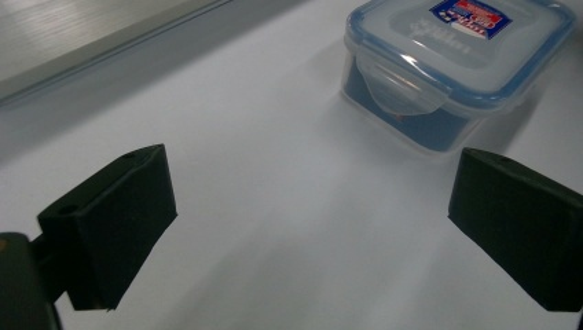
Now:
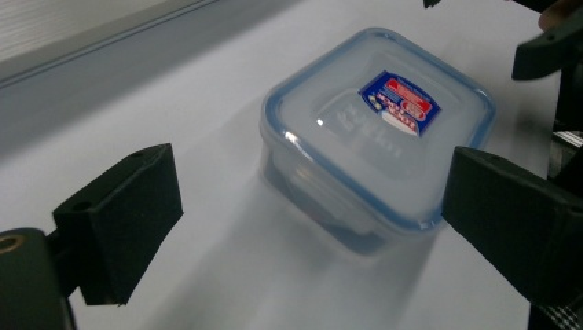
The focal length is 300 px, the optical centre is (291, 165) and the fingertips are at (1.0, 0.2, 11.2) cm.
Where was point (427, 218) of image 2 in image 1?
[497, 94]
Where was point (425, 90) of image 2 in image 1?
[495, 7]
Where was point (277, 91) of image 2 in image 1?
[358, 10]
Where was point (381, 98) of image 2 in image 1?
[451, 13]
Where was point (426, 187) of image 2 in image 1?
[496, 74]
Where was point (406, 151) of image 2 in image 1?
[475, 49]
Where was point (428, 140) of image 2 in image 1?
[497, 42]
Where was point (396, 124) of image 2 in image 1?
[465, 30]
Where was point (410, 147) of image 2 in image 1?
[479, 46]
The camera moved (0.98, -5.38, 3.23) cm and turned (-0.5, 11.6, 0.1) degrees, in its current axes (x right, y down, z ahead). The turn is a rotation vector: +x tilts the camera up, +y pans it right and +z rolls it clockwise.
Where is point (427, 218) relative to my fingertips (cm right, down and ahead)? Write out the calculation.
In image 1: (497, 94)
Lens distortion: small
With the camera's turn undone = (497, 94) rotated by (0.5, -11.6, -0.1) degrees = (418, 99)
Shift in y = 99 - 218 = -119 px
Pixels from centre = 99 - 165 = -66 px
Depth = (focal length * move down - pixels from centre * move ahead) / shift = (300 * (-5.38) - (-66) * 3.23) / (-119) = (-1614 - (-213.18)) / (-119) = -1400.82 / (-119) = 11.8 cm
Right of the camera = (x - centre x) * depth / focal length = (427 - 291) * 11.8 / 300 = 5.3 cm
Down from the camera = (y - centre y) * depth / focal length = (218 - 165) * 11.8 / 300 = 2.1 cm
Offset = (right, down, depth) - fingertips = (5.3, 2.1, 11.8) - (1.0, 0.2, 11.2) = (4.3, 1.9, 0.6) cm
Between the fingers? no
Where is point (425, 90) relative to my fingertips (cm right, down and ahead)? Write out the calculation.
In image 1: (495, 7)
Lens distortion: small
With the camera's turn undone = (495, 7) rotated by (0.5, -11.6, -0.1) degrees = (416, 20)
Shift in y = 20 - 90 = -70 px
Pixels from centre = 20 - 165 = -145 px
Depth = (focal length * move down - pixels from centre * move ahead) / shift = (300 * (-5.38) - (-145) * 3.23) / (-70) = (-1614 - (-468.35)) / (-70) = -1145.65 / (-70) = 16.4 cm
Right of the camera = (x - centre x) * depth / focal length = (425 - 291) * 16.4 / 300 = 7.3 cm
Down from the camera = (y - centre y) * depth / focal length = (90 - 165) * 16.4 / 300 = -4.1 cm
Offset = (right, down, depth) - fingertips = (7.3, -4.1, 16.4) - (1.0, 0.2, 11.2) = (6.3, -4.3, 5.2) cm
Between the fingers? no
